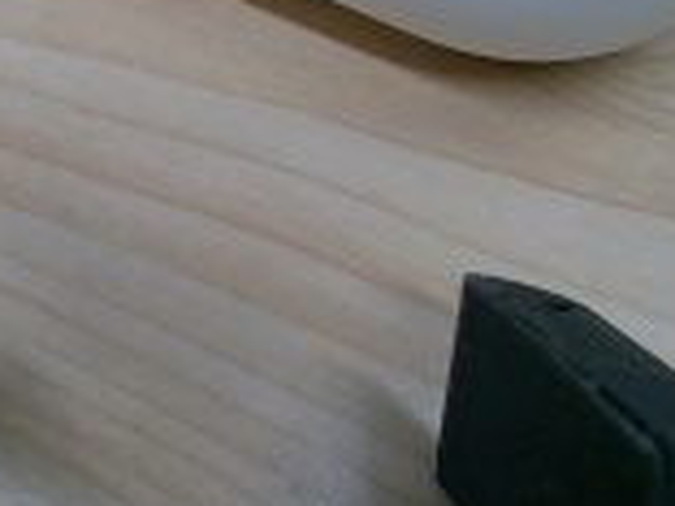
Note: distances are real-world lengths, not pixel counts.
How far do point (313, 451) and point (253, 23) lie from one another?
0.221 ft

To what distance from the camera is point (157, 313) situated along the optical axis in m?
0.114

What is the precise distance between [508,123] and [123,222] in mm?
56

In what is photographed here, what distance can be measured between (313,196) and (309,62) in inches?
0.94

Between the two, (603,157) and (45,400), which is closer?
(45,400)

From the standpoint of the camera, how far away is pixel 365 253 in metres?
0.124

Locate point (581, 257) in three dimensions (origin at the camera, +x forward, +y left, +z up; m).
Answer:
(0.131, -0.030, -0.001)

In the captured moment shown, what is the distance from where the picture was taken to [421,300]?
0.122 meters

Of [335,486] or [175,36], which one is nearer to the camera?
[335,486]

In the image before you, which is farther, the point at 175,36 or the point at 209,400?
the point at 175,36

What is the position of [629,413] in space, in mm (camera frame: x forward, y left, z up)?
(73, -20, -12)

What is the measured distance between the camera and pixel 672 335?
12.7 centimetres

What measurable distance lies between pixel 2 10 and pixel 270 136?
0.148 ft

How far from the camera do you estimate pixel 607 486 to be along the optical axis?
7.4 centimetres

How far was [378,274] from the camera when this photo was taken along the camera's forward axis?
12.3 centimetres

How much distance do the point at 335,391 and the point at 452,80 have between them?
0.176 ft

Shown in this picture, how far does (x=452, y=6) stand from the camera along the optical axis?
5.08 inches

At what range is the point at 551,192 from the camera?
13.6cm

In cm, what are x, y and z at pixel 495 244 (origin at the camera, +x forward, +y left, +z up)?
(12.9, -1.9, 0.1)

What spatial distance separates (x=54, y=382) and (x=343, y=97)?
0.059 meters

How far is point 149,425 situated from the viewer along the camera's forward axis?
10.5 cm
